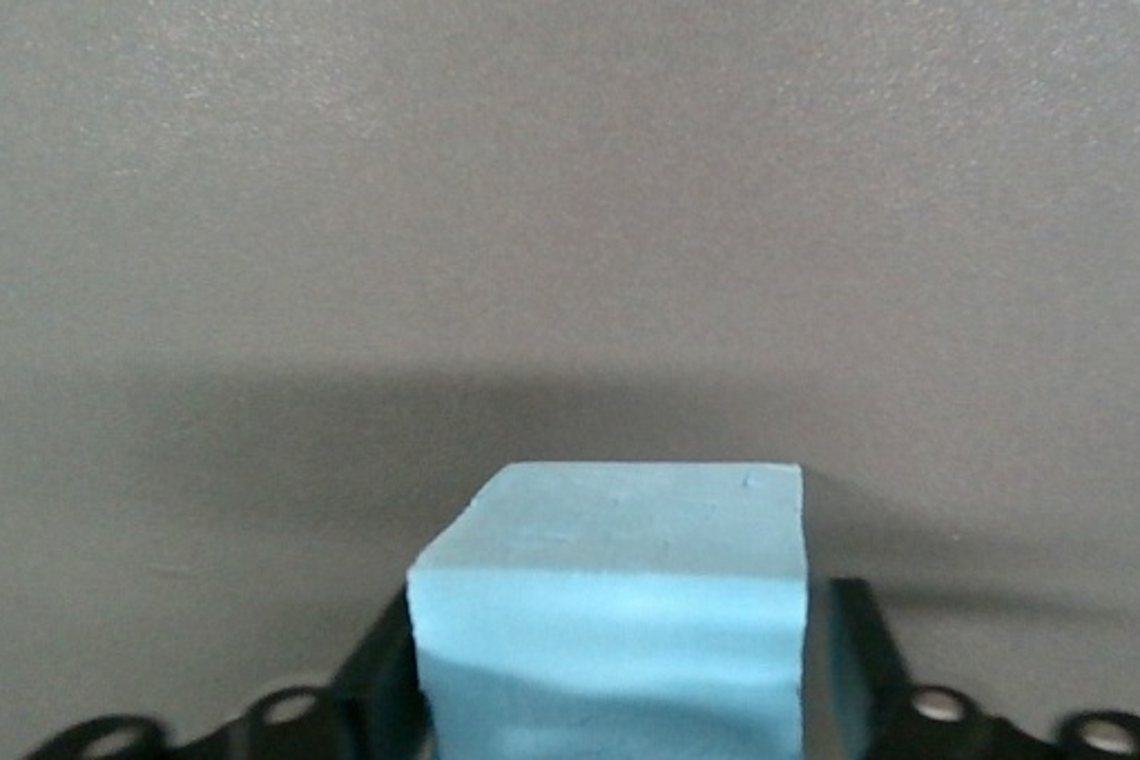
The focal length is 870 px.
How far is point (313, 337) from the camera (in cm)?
18.4
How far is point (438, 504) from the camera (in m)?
0.186
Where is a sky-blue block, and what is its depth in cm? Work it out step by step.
Pixel: (612, 609)
Edges: (418, 658), (799, 658)
Size in the image = 799 − 418 = 381 px
True size ≈ 5.5 cm
Distance from the camera = focal length × true size / size in the image = 870 × 5.5 / 381 = 12.6 cm
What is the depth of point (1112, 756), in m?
0.097
